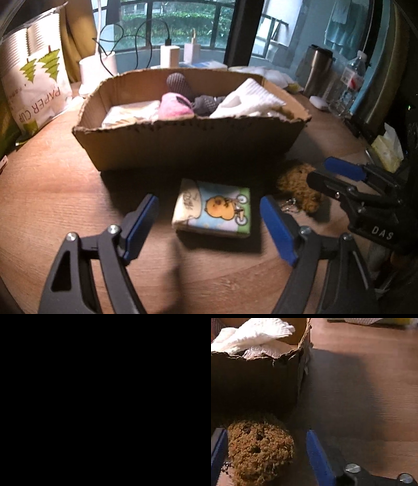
(1) How far back from the lens is the brown toy at (x=259, y=454)?
(A) 27.5 cm (B) 12.6 cm
Solution: (B) 12.6 cm
(2) Please compare point (x=326, y=476) and the wooden table at (x=393, y=427) and say which is nearer to the camera.
(A) the wooden table at (x=393, y=427) (B) point (x=326, y=476)
Solution: (B) point (x=326, y=476)
(3) Give me the range from the camera to point (x=351, y=353).
(A) 48.7 cm (B) 25.6 cm (C) 92.5 cm (D) 175.6 cm
Solution: (B) 25.6 cm
(4) Could you work out the distance between the brown toy at (x=259, y=454) and the wooden table at (x=393, y=427)?
(A) 6.9 cm (B) 13.1 cm
Solution: (B) 13.1 cm
(5) Point (x=369, y=362) closer than 20 cm to the lens?
(A) Yes (B) No
Solution: (B) No
(6) Relative to point (x=321, y=461), how far back does point (x=335, y=410) sit?
(A) 9.7 cm (B) 6.4 cm (C) 14.6 cm (D) 22.0 cm
Solution: (A) 9.7 cm
(7) Less than 30 cm between the lens and point (x=286, y=431)?
(A) No (B) Yes
Solution: (B) Yes
(8) What distance separates point (x=286, y=431) from point (x=309, y=472)?
(A) 4.0 cm (B) 7.4 cm
Solution: (A) 4.0 cm
